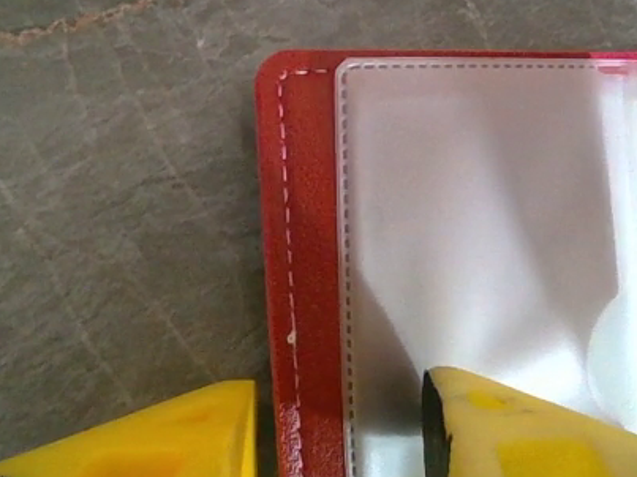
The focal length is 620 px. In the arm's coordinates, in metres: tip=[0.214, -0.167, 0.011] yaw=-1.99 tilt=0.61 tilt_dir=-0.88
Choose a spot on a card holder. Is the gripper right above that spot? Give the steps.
Card holder: pixel (476, 267)
Going straight down, the gripper lands at: (349, 403)
Error right in the picture ≈ 0.019 m
Error up in the picture ≈ 0.019 m
Picture right, in the arm's axes = (cos(yaw), sin(yaw)) = (cos(-1.99), sin(-1.99)) = (-0.407, -0.913)
Picture up, in the arm's axes = (-sin(yaw), cos(yaw)) = (0.913, -0.407)
Move = error right · picture right + error up · picture up = 0.019 · (-0.407, -0.913) + 0.019 · (0.913, -0.407) = (0.010, -0.025) m
Goal = tip + move = (0.214, -0.167) + (0.010, -0.025) = (0.224, -0.192) m
Distance to move = √(0.010² + (-0.025)²) = 0.027 m
Lined up (within 0.02 m)? 0.027 ≥ 0.02, so no
